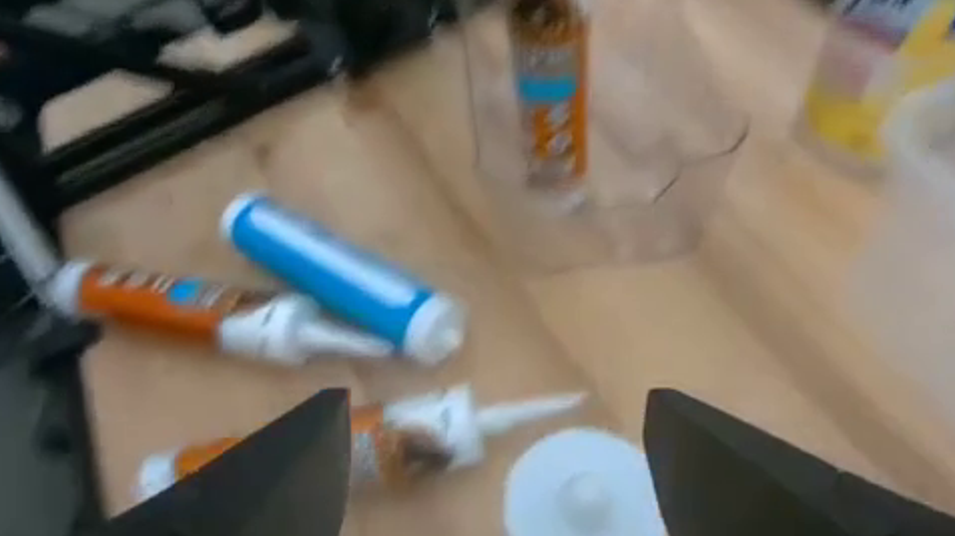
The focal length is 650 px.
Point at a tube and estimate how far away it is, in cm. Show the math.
Pixel: (261, 324)
Opposite edges: (216, 345), (225, 286)
Size in pixels = √((225 - 216)² + (345 - 286)²) = 60 px
Real size ≈ 4.4 cm
Distance from the camera = focal length × real size / size in pixels = 650 × 4.4 / 60 = 47.7 cm
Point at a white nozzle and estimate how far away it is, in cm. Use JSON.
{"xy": [498, 418], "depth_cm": 40.7}
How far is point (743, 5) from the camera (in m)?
0.603
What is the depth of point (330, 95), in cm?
64.5
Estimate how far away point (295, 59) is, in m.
0.661
